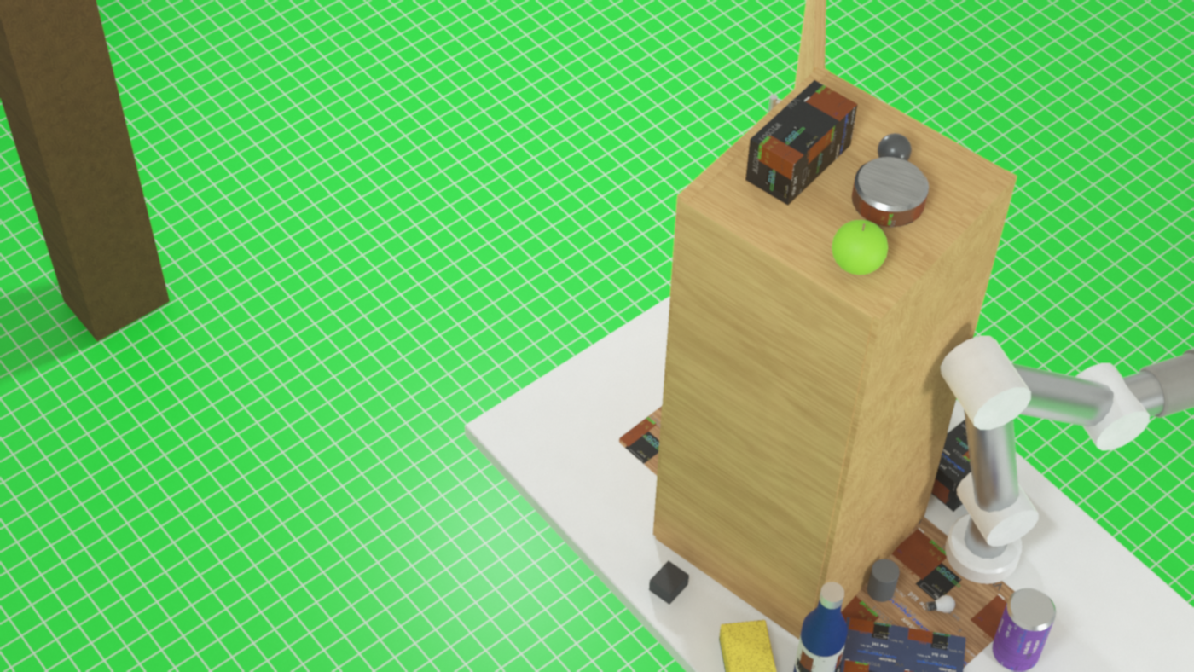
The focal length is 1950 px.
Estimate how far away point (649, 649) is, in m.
3.47
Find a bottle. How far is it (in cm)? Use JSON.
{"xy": [823, 634], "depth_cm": 254.6}
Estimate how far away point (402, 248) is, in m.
4.05
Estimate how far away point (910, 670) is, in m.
2.67
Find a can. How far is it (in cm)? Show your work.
Position in the image: (889, 192)
Opposite edges: (854, 184), (927, 199)
Apparent size = sqrt((927 - 854)^2 + (199 - 184)^2) = 75 px
True size: about 8.4 cm
Depth = focal length * true size / apparent size = 1950 * 8.4 / 75 = 218.4 cm
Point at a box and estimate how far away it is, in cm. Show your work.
Position in the image: (801, 141)
Opposite edges: (755, 185), (846, 98)
Apparent size = sqrt((846 - 755)^2 + (185 - 98)^2) = 126 px
True size: about 14.6 cm
Depth = focal length * true size / apparent size = 1950 * 14.6 / 126 = 226.0 cm
